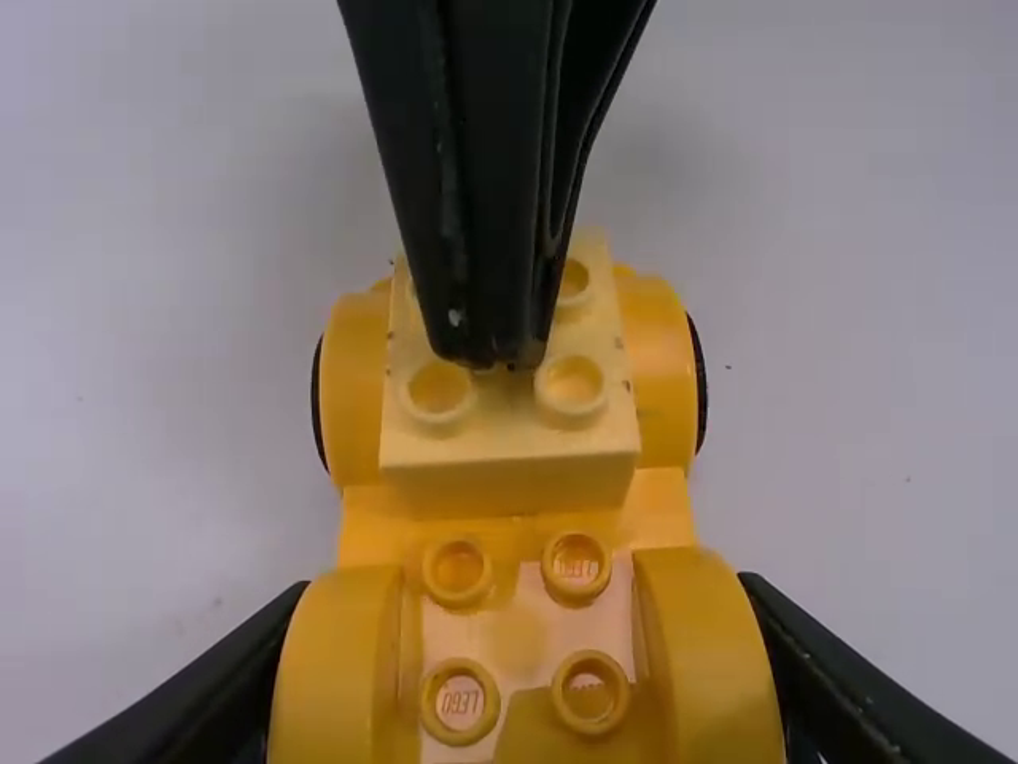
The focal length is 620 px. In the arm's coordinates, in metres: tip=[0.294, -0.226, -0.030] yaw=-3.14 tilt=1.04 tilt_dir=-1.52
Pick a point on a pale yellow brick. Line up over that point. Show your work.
Pale yellow brick: at (509, 448)
Going straight down, the gripper lands at: (525, 613)
Offset right in the image ≈ 0.000 m
Offset up in the image ≈ 0.012 m
Image right, in the arm's axes = (cos(yaw), sin(yaw)) = (cos(-3.14), sin(-3.14)) = (-1.000, -0.002)
Image up, in the arm's axes = (-sin(yaw), cos(yaw)) = (0.002, -1.000)
Move = offset right × image right + offset up × image up = 0.000 × (-1.000, -0.002) + 0.012 × (0.002, -1.000) = (0.000, -0.012) m
New position = tip + move = (0.294, -0.226) + (0.000, -0.012) = (0.294, -0.238) m
Distance to move = √(0.000² + (-0.012)²) = 0.012 m
Already lined up (within 0.02 m)? 0.012 < 0.02, so yes
